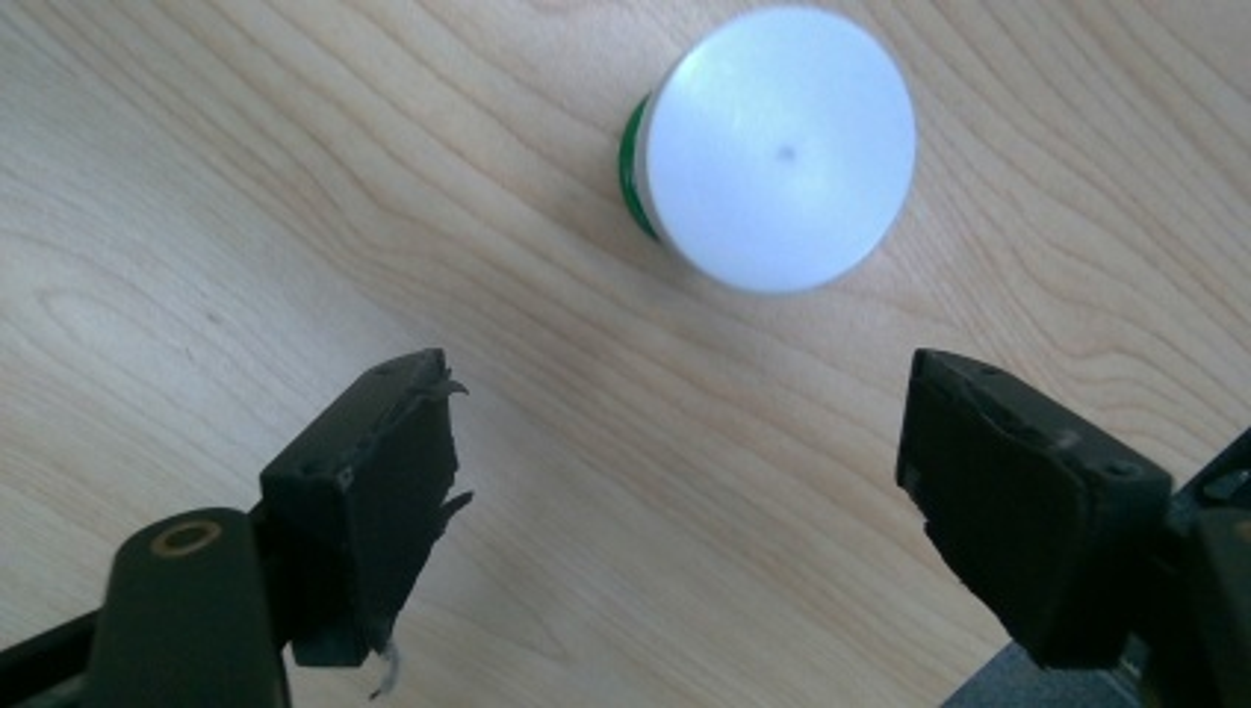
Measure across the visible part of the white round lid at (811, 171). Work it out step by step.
Real size ≈ 4.0 cm
Opposite edges: (673, 68), (890, 231)
Size in the image = √((890 − 673)² + (231 − 68)²) = 271 px
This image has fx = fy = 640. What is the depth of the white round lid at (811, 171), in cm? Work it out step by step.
Depth = focal length × real size / size in the image = 640 × 4.0 / 271 = 9.4 cm
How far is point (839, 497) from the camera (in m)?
0.168
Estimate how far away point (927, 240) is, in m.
0.152
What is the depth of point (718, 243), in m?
0.094
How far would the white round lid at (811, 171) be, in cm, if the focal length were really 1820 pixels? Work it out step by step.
Depth = focal length × real size / size in the image = 1820 × 4.0 / 271 = 26.9 cm
